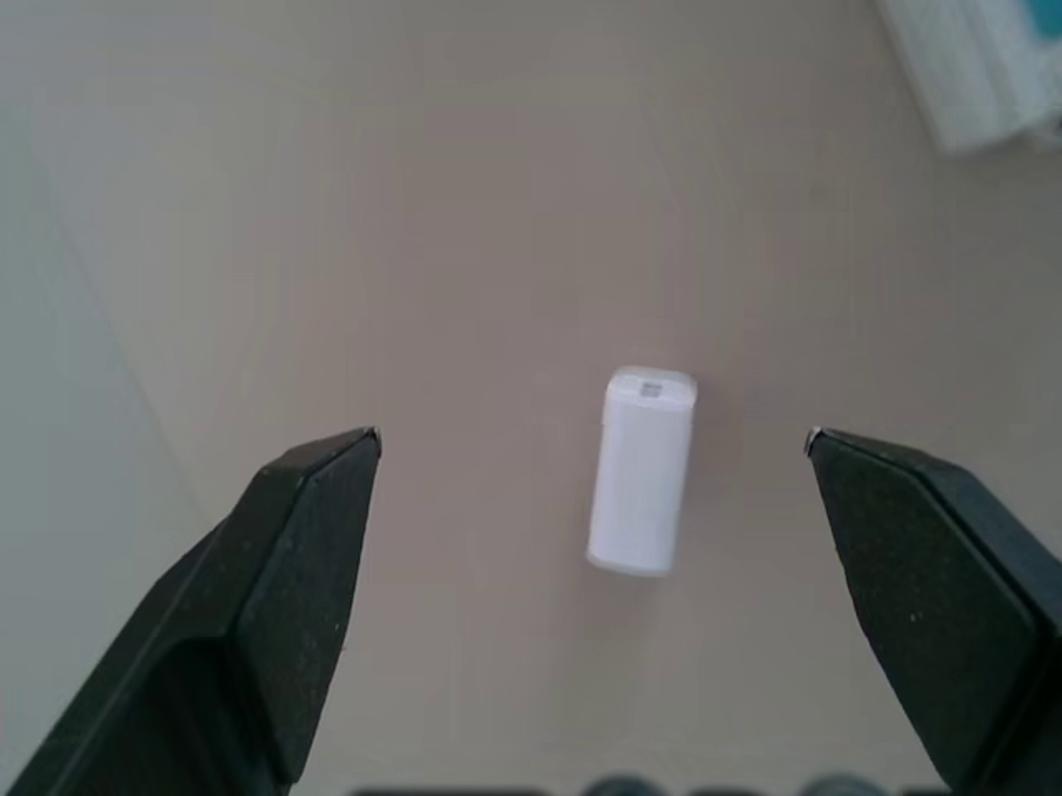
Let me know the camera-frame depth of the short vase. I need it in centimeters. I don't see any short vase in this image.
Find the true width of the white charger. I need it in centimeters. The real-world width of the white charger is close to 2.1 cm.
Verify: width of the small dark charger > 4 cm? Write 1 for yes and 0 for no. There isn't a small dark charger in this view.
